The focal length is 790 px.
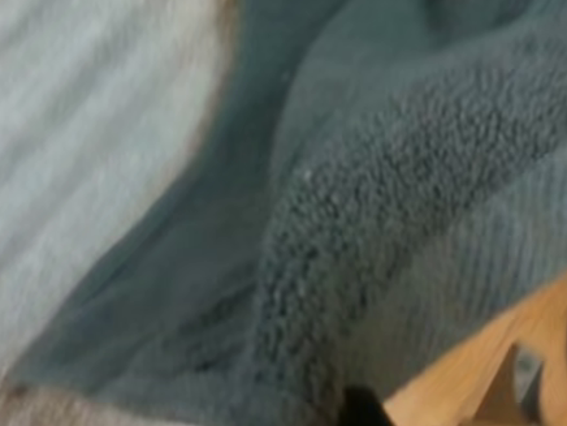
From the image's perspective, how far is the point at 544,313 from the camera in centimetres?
44.5

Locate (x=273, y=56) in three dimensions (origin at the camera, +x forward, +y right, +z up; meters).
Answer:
(0.305, -0.004, 0.060)

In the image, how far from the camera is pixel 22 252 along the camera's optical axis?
1.177 ft

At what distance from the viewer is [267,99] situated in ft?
0.991

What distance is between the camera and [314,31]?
0.296 meters

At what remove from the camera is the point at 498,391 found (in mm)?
434

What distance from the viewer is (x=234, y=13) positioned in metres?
0.393

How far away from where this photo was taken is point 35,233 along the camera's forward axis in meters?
0.361

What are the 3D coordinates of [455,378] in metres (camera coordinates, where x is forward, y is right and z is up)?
(0.428, 0.093, -0.089)

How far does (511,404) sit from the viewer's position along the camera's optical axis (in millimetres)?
435

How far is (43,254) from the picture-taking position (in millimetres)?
360
